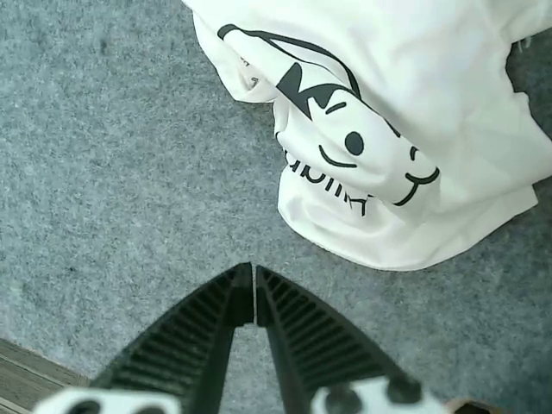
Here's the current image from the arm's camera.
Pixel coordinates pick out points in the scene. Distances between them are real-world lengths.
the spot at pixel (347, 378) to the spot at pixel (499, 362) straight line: 187 mm
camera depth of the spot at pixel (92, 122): 270 mm
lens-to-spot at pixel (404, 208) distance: 167 mm
